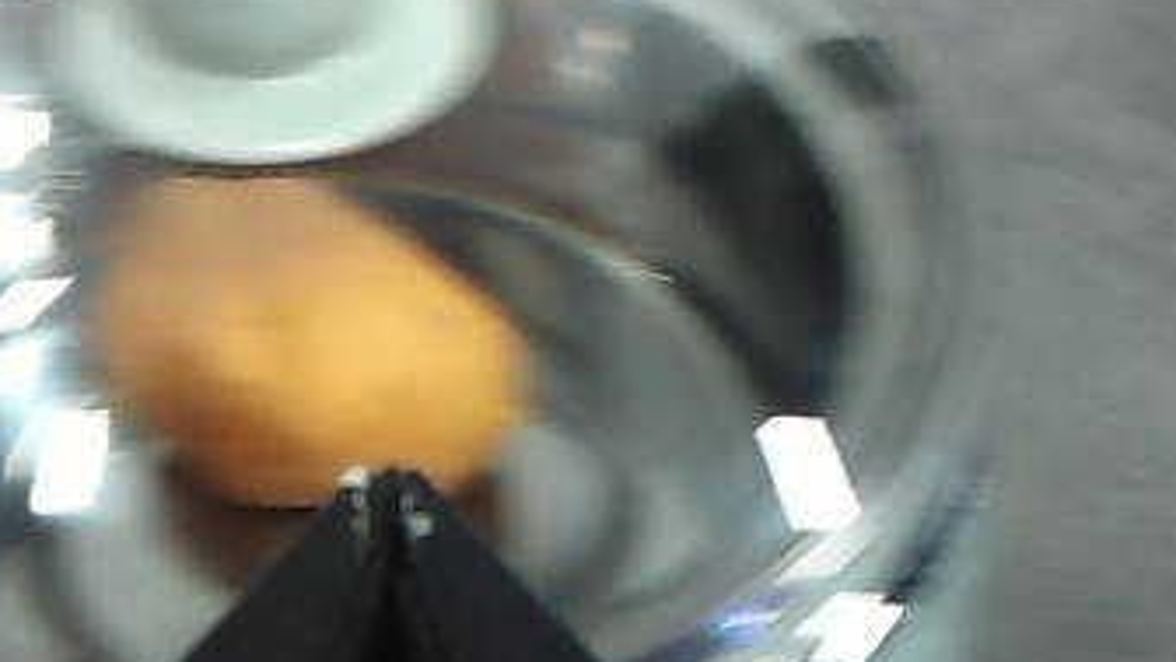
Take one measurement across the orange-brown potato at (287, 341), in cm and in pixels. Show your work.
Real size ≈ 8.4 cm
Edge pixels: (99, 335), (522, 349)
Size in pixels = √((522 − 99)² + (349 − 335)²) = 423 px
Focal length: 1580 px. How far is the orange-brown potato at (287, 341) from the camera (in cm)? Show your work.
Depth = focal length × real size ÷ size in pixels = 1580 × 8.4 ÷ 423 = 31.4 cm
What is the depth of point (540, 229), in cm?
37.2
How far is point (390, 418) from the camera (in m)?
0.292
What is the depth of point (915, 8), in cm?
53.8
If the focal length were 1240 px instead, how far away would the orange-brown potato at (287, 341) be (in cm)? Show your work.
Depth = focal length × real size ÷ size in pixels = 1240 × 8.4 ÷ 423 = 24.6 cm
